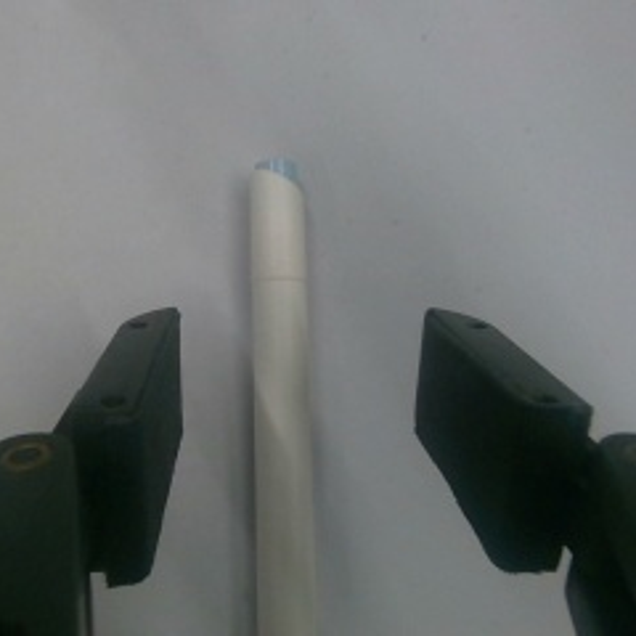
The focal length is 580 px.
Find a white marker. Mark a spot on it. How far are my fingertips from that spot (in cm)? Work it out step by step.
Where the fingertips would meet: pixel (283, 362), depth: about 11.2 cm
White marker: pixel (282, 420), depth: about 12.5 cm
Forward = object depth - fingertip depth = 12.5 - 11.2 = 1.3 cm
Right of the fingertips: about 0.1 cm
Down from the fingertips: about 1.4 cm
Total distance = sqrt(forward^2 + right^2 + down^2) = sqrt(1.3^2 + 0.1^2 + 1.4^2) = 1.9 cm
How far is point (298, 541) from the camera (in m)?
0.110
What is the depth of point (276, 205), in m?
0.128
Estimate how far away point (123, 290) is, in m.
0.132
